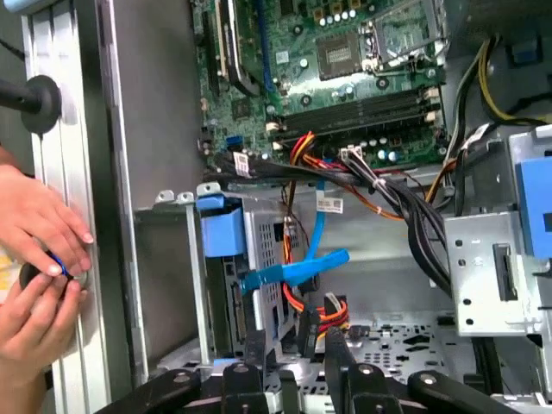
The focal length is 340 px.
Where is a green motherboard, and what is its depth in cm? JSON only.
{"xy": [346, 71], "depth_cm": 33.2}
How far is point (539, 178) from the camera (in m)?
0.155
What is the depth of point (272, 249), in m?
0.267
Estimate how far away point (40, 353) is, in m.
0.414
